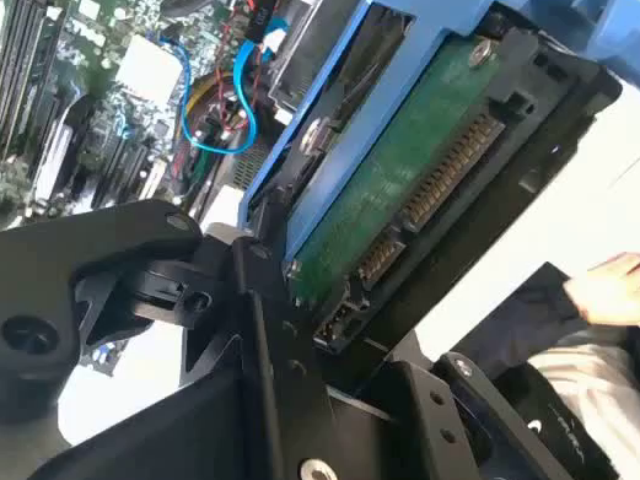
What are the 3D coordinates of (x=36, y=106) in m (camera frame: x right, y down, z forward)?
(-0.245, -0.116, 0.408)

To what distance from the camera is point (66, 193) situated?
0.46m

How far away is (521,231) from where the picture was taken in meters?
0.52

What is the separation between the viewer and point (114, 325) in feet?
0.34

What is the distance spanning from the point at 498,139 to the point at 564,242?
0.49 metres

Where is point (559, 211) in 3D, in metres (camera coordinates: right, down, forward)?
(0.244, -0.028, 0.510)

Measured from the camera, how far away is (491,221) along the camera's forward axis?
100 millimetres

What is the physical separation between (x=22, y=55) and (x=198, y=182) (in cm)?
17.6

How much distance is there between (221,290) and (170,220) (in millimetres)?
20

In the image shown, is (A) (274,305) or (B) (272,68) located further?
(B) (272,68)

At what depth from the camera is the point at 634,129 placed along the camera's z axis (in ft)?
1.52

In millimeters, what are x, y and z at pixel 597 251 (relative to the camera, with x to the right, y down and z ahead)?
(373, 15, 674)

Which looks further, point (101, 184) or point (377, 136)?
point (101, 184)

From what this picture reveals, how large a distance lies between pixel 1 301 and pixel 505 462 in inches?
3.97

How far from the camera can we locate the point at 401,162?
113 millimetres

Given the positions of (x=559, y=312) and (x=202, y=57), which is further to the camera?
(x=559, y=312)

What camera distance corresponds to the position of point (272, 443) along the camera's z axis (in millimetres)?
66

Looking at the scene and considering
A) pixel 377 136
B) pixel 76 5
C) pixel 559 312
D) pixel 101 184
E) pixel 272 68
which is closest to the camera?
pixel 377 136

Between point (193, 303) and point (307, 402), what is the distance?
45 millimetres

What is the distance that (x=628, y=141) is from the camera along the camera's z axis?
471 millimetres

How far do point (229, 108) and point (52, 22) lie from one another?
15.1 centimetres

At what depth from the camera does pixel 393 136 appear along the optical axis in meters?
0.12

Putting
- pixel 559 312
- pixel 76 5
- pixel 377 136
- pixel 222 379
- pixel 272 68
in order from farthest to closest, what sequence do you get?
1. pixel 559 312
2. pixel 76 5
3. pixel 272 68
4. pixel 377 136
5. pixel 222 379
